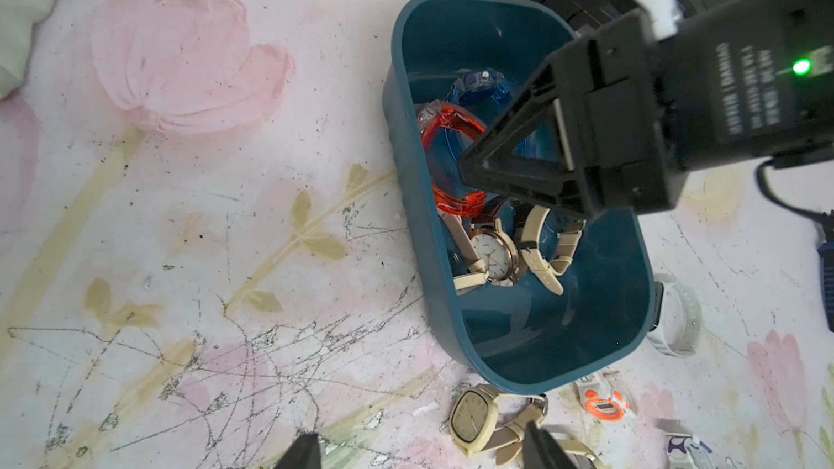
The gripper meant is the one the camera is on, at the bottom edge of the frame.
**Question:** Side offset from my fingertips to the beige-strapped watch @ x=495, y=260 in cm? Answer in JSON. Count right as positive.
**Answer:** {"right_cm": 5.1}

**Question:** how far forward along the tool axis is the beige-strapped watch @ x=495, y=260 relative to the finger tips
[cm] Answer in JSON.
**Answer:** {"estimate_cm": 16.7}

